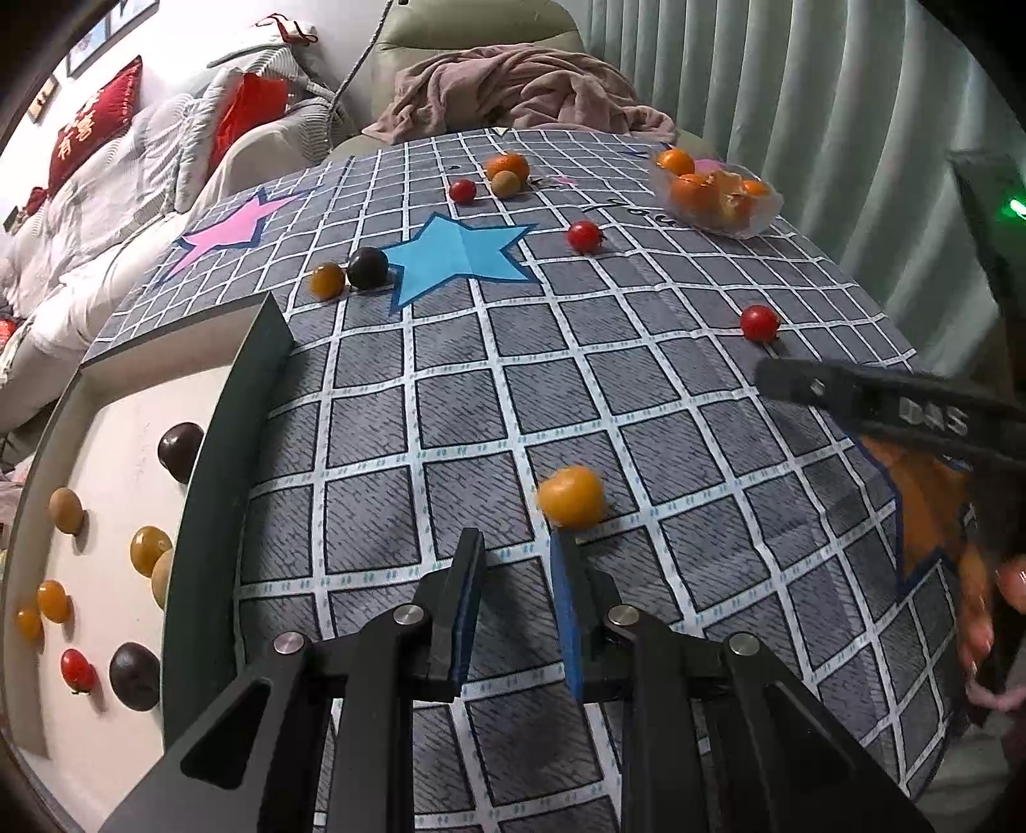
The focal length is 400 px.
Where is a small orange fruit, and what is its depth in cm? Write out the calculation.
Location: (571, 498)
Edges: (539, 502), (603, 492)
Size in the image = √((603 − 539)² + (502 − 492)²) = 65 px
Actual size ≈ 2.1 cm
Distance from the camera = focal length × actual size ÷ size in the image = 400 × 2.1 ÷ 65 = 12.9 cm
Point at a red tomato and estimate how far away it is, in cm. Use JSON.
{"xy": [760, 325], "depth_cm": 18.3}
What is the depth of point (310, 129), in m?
0.68
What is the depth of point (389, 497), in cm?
13.8
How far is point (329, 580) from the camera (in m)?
0.12
